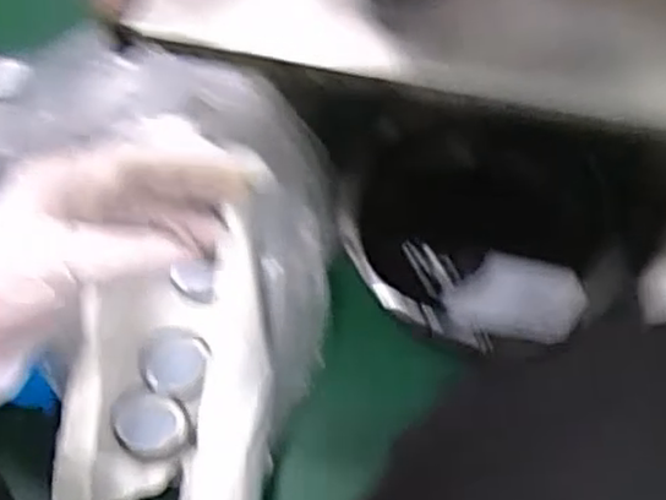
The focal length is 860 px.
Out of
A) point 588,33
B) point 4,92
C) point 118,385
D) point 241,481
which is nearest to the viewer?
point 588,33

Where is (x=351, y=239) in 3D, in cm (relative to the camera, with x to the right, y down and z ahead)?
(1.8, -1.0, 83.4)

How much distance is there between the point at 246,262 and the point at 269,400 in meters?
0.136

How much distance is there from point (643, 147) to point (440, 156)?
19.4cm

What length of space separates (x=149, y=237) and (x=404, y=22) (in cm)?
34.2

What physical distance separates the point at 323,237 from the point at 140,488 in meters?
0.288

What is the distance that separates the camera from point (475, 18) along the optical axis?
615mm

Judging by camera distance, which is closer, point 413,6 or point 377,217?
point 413,6

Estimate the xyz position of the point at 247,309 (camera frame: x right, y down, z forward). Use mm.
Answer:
(-83, 58, 844)

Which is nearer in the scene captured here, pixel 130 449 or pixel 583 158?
pixel 130 449

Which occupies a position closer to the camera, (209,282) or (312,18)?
(312,18)

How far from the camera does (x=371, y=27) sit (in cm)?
62.2

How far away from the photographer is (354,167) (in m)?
0.901

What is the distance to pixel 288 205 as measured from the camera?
0.840m

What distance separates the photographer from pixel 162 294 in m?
0.805

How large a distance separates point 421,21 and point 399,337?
0.974 feet

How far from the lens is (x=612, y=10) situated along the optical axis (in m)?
0.597

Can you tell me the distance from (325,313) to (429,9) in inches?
12.90

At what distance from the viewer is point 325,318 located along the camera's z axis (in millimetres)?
835

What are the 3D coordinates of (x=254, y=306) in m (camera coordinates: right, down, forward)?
(-0.077, 0.056, 0.842)

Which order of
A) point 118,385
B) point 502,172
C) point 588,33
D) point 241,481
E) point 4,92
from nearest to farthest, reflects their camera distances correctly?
point 588,33
point 241,481
point 118,385
point 502,172
point 4,92

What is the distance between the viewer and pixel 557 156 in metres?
0.841

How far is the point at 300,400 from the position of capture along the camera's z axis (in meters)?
0.828
